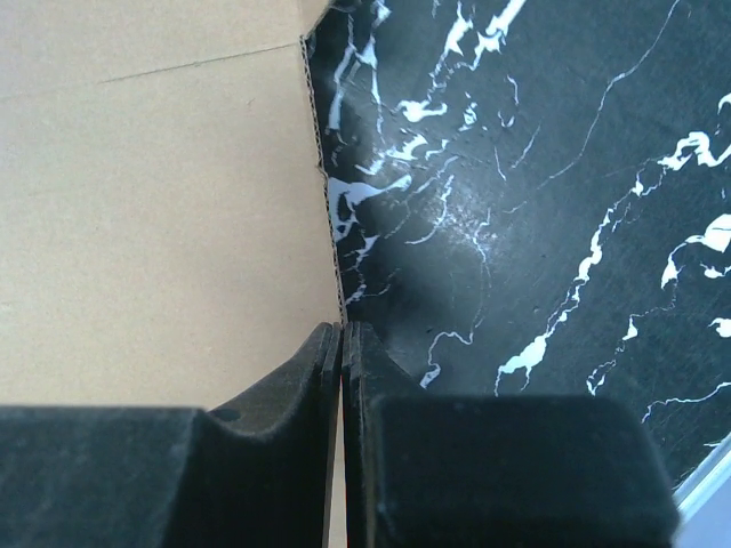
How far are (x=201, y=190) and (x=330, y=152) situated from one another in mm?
67

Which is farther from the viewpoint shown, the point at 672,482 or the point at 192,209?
the point at 672,482

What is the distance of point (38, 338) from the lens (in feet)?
0.733

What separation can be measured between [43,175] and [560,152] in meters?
0.238

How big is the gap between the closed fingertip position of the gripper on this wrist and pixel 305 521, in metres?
0.084

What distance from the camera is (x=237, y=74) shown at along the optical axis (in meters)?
0.184

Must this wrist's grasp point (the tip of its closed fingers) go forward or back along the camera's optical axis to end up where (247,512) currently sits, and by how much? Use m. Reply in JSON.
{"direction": "back", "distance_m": 0.112}

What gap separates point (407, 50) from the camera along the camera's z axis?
0.697ft

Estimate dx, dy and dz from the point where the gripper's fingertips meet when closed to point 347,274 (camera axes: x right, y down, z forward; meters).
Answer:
(-0.002, -0.019, 0.085)

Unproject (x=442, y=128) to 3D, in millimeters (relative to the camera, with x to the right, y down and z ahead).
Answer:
(37, -73, 218)

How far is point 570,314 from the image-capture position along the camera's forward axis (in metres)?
0.229

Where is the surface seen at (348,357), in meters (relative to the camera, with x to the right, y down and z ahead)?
(-0.004, 0.019, 0.109)

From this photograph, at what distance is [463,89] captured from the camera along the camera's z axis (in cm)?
21.4

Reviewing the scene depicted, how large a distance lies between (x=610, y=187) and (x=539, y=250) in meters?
0.044

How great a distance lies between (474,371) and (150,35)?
0.214m

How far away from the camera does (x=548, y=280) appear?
227mm

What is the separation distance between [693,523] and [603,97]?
0.755 ft

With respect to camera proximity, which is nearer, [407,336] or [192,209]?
[192,209]

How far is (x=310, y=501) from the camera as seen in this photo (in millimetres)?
62

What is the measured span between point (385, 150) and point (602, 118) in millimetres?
104

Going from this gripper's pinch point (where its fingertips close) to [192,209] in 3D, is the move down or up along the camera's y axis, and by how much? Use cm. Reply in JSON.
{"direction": "up", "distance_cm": 4.6}

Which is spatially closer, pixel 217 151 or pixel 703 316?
pixel 217 151

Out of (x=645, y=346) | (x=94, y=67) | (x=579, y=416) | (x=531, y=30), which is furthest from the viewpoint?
(x=645, y=346)

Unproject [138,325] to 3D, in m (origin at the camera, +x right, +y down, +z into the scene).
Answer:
(-0.107, 0.022, 0.210)

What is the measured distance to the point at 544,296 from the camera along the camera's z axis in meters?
0.228

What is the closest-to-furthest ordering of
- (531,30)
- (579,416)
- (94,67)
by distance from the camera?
(579,416)
(94,67)
(531,30)

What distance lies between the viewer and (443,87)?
0.214 meters
